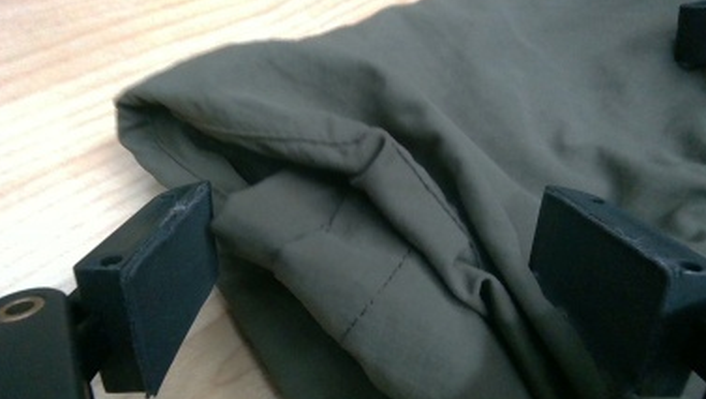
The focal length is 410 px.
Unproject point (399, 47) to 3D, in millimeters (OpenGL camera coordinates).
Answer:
(16, 54, -144)

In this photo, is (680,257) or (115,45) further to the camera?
(115,45)

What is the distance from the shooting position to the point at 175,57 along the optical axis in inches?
5.76

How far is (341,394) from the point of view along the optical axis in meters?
0.09

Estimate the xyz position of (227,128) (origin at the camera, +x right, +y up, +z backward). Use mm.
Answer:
(-26, 15, -84)

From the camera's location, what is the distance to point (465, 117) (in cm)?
13.8

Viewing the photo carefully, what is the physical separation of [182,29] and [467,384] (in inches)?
6.04

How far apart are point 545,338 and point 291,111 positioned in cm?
7.4

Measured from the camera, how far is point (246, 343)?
0.323 ft

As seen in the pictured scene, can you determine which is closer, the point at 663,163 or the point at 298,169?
the point at 298,169

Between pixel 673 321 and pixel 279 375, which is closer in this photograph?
pixel 673 321

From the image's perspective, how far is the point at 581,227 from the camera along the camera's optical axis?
3.19 inches

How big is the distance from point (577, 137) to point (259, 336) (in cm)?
12.7

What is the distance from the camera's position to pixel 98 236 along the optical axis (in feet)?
0.36

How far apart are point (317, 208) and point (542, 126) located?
100 millimetres

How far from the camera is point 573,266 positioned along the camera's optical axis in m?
0.08

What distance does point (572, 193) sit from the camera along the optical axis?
8.9cm

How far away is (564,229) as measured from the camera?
0.282 ft

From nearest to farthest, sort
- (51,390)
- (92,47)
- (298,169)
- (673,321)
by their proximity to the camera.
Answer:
1. (51,390)
2. (673,321)
3. (298,169)
4. (92,47)

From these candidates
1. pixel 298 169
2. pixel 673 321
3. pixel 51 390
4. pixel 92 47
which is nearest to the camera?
pixel 51 390

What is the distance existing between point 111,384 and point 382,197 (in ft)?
0.20

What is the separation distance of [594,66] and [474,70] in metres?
0.06

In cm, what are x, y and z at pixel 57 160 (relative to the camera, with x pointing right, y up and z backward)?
(-8.9, 1.2, -11.7)
